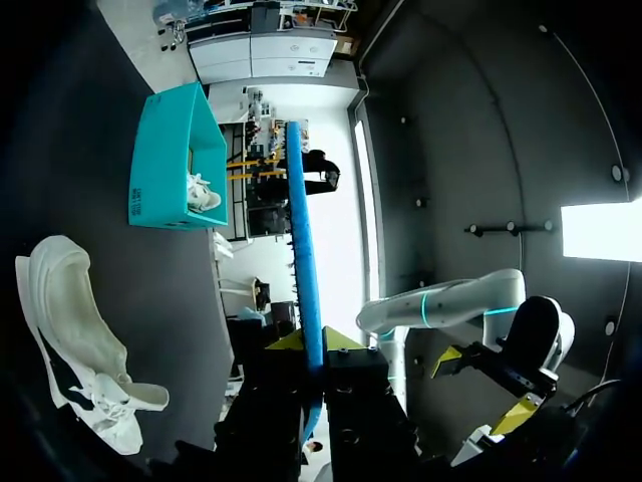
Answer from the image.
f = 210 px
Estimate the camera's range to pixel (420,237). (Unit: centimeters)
319.5 cm
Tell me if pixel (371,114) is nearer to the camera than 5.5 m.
yes
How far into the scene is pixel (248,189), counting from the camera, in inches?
103.6 in
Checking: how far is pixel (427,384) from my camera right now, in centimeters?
281.9 cm
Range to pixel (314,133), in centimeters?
324.0 cm
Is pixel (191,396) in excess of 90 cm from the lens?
no
